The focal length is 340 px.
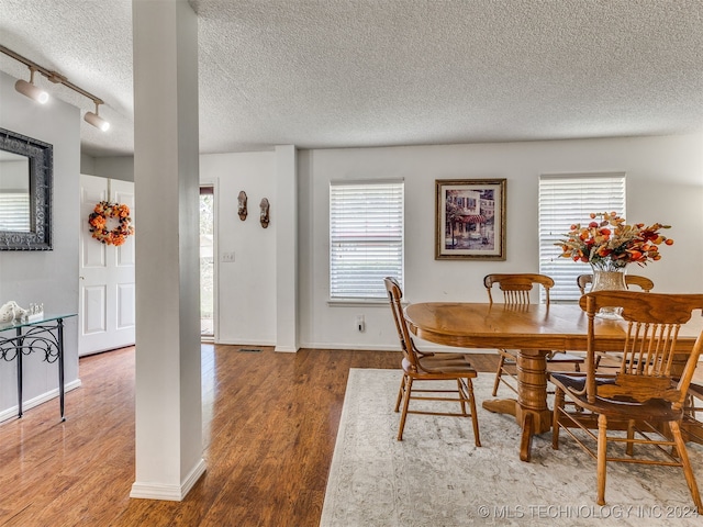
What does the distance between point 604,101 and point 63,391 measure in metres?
4.68

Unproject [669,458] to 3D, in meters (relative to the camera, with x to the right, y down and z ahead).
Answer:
(1.72, 1.06, 1.82)

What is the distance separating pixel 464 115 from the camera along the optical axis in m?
3.08

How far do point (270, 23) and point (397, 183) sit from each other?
235 cm

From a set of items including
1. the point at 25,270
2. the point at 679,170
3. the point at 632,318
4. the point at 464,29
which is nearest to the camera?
the point at 632,318

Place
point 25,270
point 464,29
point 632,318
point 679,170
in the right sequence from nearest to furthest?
point 632,318
point 464,29
point 25,270
point 679,170

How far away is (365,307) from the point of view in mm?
4039

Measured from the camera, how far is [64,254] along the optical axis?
2.80 metres

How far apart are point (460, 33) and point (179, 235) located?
74.9 inches

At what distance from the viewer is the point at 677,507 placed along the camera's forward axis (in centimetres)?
150

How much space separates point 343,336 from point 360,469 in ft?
7.57

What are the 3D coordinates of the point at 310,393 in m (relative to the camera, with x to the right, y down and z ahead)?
(-0.34, 1.07, 2.75)

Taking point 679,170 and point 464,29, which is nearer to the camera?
point 464,29

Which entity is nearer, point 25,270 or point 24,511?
point 24,511

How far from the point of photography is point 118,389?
2850mm

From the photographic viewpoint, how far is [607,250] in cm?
198

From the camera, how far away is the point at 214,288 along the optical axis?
167 inches

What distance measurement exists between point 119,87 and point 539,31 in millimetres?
2906

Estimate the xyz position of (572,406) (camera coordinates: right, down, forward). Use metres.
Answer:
(1.61, 1.04, 2.44)

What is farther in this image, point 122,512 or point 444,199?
point 444,199

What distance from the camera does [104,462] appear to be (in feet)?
6.05

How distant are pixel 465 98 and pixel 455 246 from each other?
5.41 ft

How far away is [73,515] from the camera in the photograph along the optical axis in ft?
4.82
